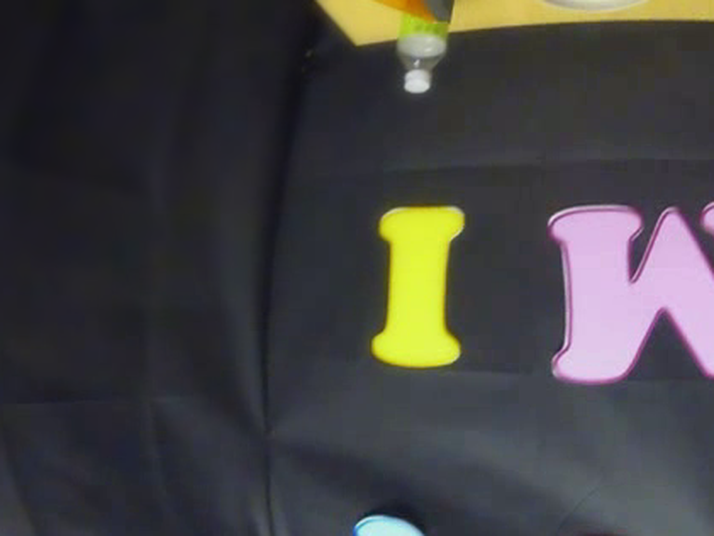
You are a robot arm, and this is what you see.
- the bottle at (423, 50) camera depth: 60.7 centimetres
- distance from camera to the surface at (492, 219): 85.6 centimetres
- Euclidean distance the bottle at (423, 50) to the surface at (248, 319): 68.4 centimetres
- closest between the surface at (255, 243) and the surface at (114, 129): the surface at (114, 129)
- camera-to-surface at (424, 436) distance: 91.0 centimetres
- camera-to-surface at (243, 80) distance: 103.0 centimetres
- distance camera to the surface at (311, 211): 105.2 centimetres
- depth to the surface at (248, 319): 108.2 centimetres
